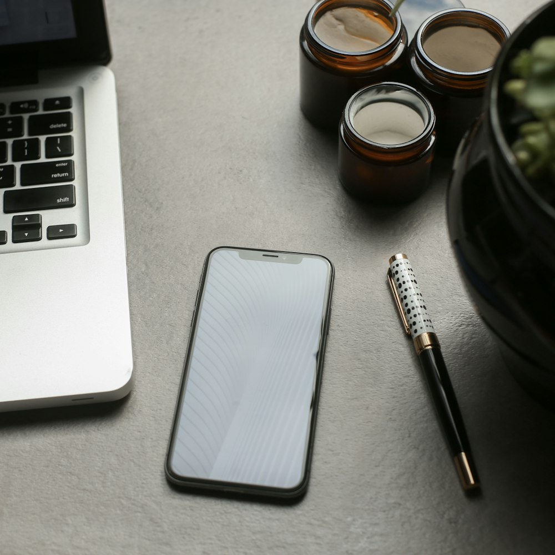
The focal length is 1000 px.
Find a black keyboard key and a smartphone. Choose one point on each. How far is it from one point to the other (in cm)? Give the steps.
Black keyboard key: at (46, 172), depth ~ 56.2 cm
Smartphone: at (252, 373), depth ~ 52.4 cm
Offset in the image plane ~ 15.9 cm
Depth offset = 56.2 - 52.4 = 3.8 cm
Distance = sqrt(offset in the image plane**2 + depth offset**2) = sqrt(15.9**2 + 3.8**2) = 16.3 cm
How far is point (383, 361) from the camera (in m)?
0.529
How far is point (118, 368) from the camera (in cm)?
51.4
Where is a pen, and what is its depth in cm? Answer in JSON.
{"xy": [432, 364], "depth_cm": 51.6}
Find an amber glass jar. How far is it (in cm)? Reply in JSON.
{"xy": [453, 74], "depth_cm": 53.7}
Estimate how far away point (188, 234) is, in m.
0.570
